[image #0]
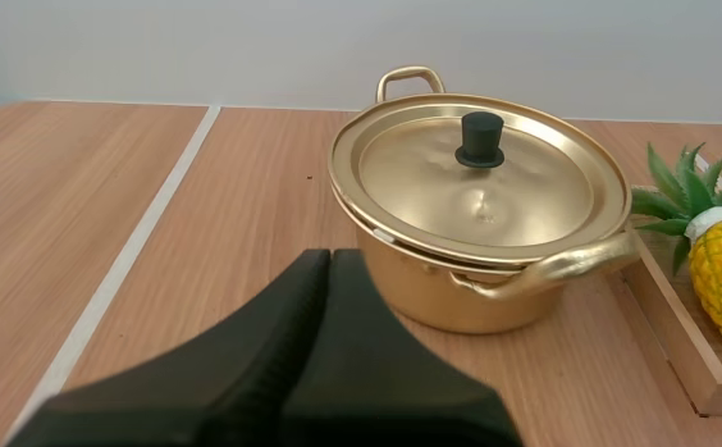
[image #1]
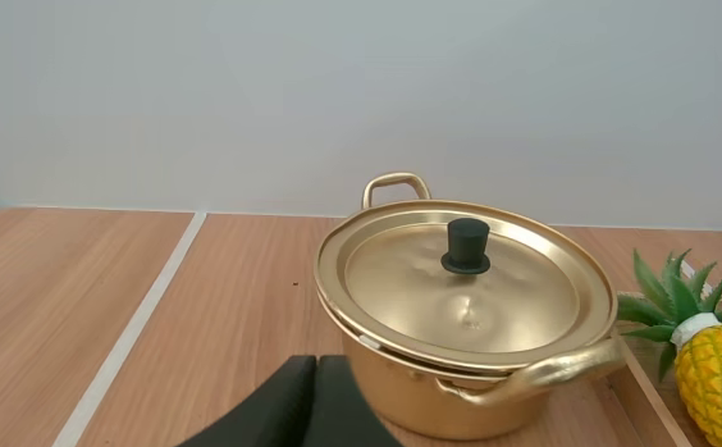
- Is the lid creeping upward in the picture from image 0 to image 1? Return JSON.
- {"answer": "no"}
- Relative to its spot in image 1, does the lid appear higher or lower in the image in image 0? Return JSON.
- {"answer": "higher"}
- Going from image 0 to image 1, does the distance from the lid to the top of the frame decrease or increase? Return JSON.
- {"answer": "increase"}
